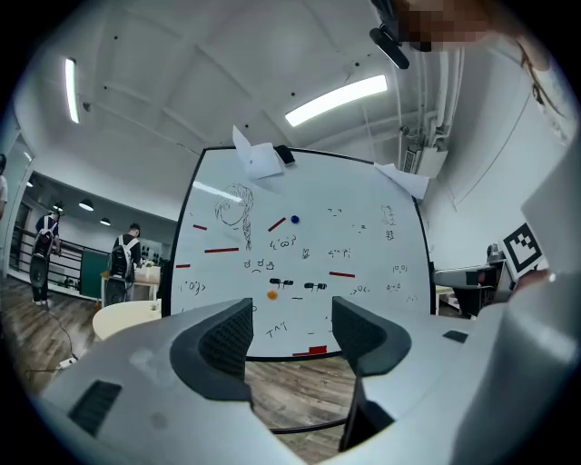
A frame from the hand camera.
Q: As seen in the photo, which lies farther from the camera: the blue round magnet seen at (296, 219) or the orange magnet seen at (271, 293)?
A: The blue round magnet sits farther back.
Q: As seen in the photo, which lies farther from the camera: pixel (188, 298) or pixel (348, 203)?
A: Pixel (348, 203) sits farther back.
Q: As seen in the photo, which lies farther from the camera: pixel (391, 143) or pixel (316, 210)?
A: Pixel (391, 143) sits farther back.
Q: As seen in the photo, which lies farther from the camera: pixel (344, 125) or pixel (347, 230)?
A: Pixel (344, 125) sits farther back.
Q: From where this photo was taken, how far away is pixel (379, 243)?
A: I'd say 53.5 centimetres.
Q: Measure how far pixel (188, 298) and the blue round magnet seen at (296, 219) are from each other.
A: Estimated: 49.4 centimetres.
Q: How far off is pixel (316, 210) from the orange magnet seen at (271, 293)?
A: Close to 35.6 centimetres.
